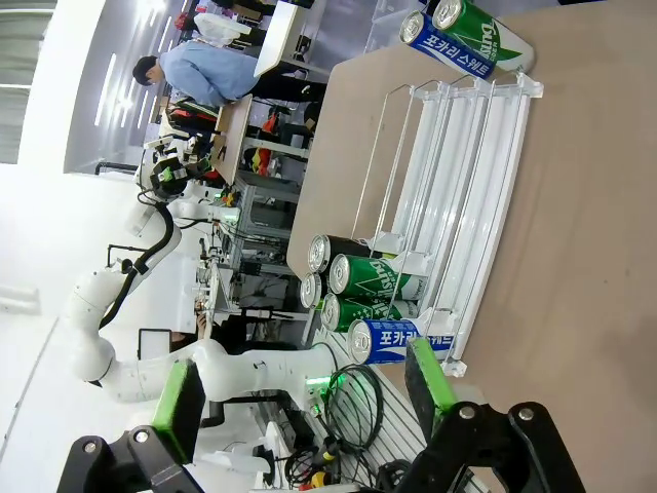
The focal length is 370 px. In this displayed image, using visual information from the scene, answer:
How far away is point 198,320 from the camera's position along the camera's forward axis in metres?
2.852

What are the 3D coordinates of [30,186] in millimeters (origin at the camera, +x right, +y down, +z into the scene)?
(-3423, -788, 3217)

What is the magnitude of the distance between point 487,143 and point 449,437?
44.5 cm

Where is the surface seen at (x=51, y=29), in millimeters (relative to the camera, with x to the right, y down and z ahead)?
(-3113, -2534, 2732)

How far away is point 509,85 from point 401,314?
0.343m

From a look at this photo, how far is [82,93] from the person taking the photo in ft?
11.156

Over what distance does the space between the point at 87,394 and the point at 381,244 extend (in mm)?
3502

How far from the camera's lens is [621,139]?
0.279 m

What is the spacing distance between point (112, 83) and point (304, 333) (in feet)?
14.878

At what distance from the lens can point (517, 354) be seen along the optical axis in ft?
1.234

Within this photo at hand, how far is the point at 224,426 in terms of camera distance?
11.074 ft

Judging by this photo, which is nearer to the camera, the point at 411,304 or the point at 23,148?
the point at 411,304

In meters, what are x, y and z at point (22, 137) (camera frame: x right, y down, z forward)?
(-3.472, -1.334, 3.002)

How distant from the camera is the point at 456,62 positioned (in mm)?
425

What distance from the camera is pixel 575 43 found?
1.053 ft

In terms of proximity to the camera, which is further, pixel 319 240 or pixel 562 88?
pixel 319 240

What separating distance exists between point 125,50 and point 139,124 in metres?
2.479

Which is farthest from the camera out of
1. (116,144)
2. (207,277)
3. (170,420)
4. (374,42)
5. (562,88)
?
(116,144)

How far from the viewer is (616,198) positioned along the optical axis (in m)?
0.286

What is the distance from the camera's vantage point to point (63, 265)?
3631mm

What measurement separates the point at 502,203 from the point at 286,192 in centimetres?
251.7

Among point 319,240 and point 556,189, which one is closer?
point 556,189

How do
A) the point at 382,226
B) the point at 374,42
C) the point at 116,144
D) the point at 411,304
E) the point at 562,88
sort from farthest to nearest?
the point at 116,144 → the point at 374,42 → the point at 382,226 → the point at 411,304 → the point at 562,88
